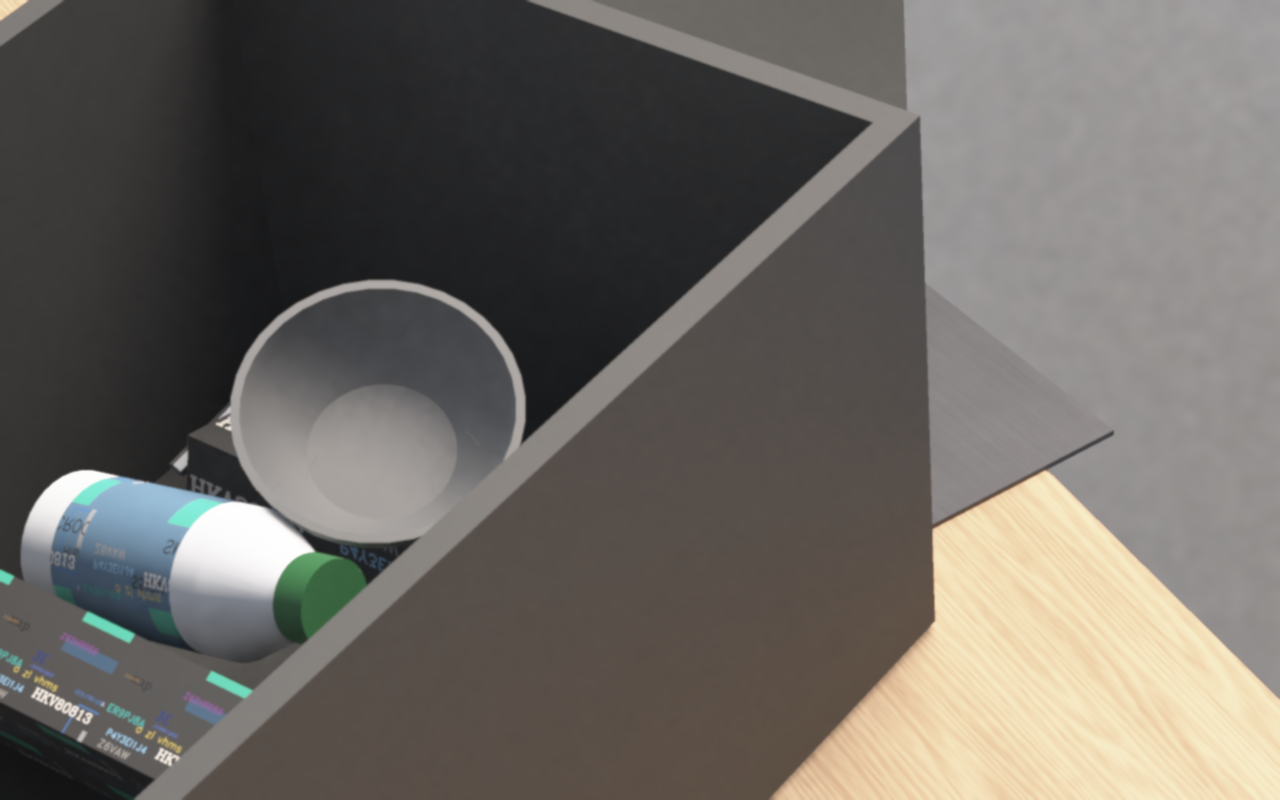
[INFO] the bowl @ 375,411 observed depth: 135 cm
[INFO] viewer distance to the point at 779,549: 130 cm
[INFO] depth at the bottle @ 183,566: 129 cm
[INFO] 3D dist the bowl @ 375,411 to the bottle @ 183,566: 10 cm
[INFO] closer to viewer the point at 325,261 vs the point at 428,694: The point at 428,694
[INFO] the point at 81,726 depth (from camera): 128 cm
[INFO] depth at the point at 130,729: 128 cm
